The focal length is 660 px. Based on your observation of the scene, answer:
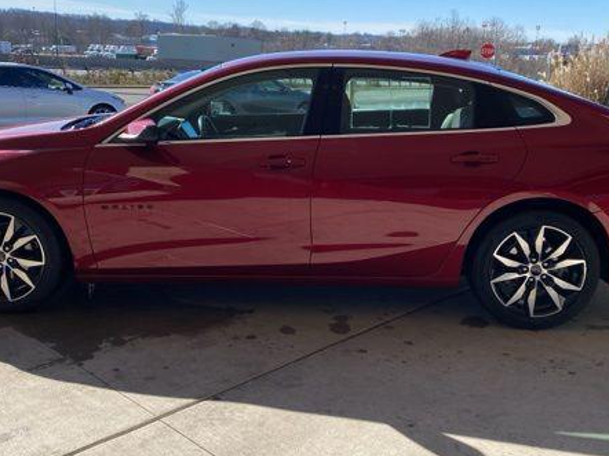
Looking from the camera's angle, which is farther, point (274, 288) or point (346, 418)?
point (274, 288)

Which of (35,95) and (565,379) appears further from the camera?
(35,95)

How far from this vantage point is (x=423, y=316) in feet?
14.2

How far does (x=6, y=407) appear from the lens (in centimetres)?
315

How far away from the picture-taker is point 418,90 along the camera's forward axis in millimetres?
3952

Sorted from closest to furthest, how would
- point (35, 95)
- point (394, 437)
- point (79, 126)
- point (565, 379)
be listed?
point (394, 437) → point (565, 379) → point (79, 126) → point (35, 95)

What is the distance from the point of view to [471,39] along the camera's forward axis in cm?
6310

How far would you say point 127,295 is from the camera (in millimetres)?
4557

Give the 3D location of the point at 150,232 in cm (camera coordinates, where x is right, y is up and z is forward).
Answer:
(-91, -2, 389)

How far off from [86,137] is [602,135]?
306 centimetres

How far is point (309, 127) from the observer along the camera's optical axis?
3.85 meters

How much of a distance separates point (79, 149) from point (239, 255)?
113 cm

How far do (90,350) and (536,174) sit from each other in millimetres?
2748

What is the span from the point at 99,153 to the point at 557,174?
2.67 metres

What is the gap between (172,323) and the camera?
4.12 metres

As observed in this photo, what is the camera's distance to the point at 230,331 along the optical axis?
4.02m

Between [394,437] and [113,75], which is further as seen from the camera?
[113,75]

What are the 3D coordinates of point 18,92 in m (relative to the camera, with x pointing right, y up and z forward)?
(-5.24, 2.48, 11.95)

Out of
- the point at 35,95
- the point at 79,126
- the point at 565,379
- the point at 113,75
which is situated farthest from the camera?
the point at 113,75

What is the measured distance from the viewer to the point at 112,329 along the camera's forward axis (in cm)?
401

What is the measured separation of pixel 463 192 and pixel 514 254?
0.51m

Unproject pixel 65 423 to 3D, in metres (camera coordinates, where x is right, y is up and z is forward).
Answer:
(-1.08, -0.88, 3.03)

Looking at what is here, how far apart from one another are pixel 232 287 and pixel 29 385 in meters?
1.68
